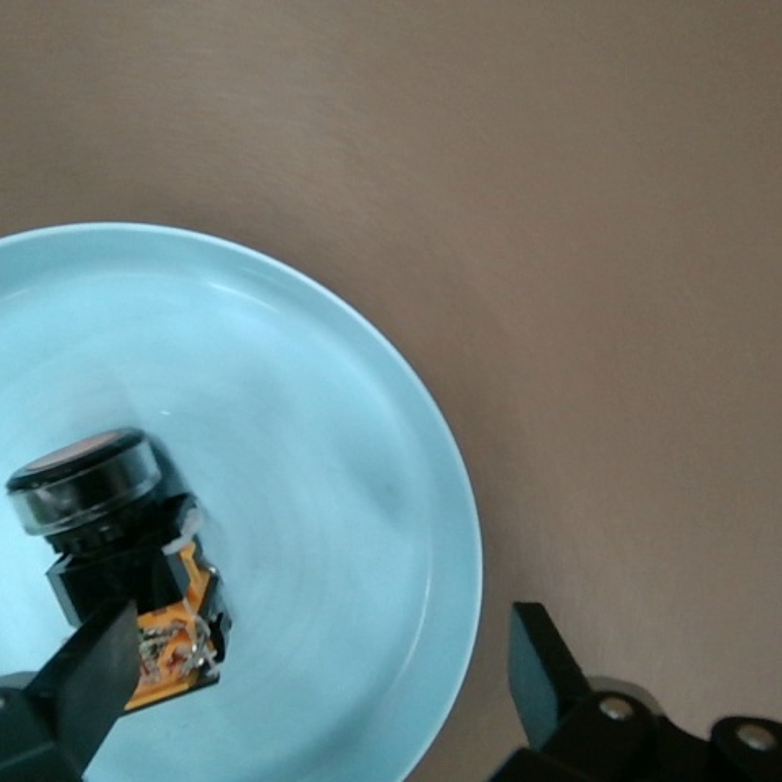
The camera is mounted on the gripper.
Should the TCP slide left or right to align with the light blue plate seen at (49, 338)? Left.
Along the gripper's pointing direction, how far is the fingertip plane from the light blue plate? 15 millimetres.
On the wrist camera, does the arm need to shift up or down to be pointed dead at the light blue plate? Up.
